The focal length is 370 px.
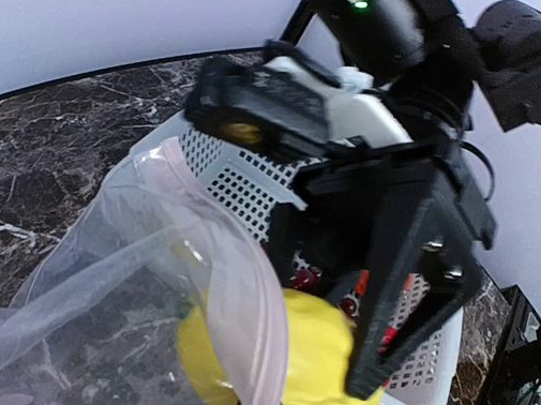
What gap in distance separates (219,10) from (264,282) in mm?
613

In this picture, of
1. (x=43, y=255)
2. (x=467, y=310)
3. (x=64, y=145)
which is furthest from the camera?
(x=467, y=310)

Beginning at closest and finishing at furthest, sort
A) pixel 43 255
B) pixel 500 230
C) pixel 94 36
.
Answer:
1. pixel 43 255
2. pixel 94 36
3. pixel 500 230

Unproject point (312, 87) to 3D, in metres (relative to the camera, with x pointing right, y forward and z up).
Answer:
(0.016, 0.135, 0.044)

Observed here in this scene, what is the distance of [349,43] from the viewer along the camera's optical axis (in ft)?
0.599

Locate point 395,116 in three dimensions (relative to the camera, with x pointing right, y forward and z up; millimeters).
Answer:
(65, 179, 44)

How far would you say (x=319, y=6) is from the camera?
17.3cm

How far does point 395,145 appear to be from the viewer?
15.1 centimetres

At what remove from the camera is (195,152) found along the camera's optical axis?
0.382 m

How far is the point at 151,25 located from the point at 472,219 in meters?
0.543

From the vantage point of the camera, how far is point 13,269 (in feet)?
0.912

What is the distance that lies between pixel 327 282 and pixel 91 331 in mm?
227

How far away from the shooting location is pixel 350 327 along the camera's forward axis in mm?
128

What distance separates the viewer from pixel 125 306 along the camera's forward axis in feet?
1.054

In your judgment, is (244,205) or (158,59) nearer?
(244,205)

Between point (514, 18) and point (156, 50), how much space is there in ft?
1.766

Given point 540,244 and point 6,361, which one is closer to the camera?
point 6,361

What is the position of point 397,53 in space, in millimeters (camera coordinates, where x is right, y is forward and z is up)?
(68, 176, 79)

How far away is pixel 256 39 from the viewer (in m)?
0.719

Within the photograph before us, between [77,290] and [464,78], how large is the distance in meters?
0.354

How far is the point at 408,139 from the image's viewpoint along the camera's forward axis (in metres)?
0.153

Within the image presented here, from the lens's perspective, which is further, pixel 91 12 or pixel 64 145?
pixel 91 12

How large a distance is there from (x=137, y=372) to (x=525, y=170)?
26.65 inches
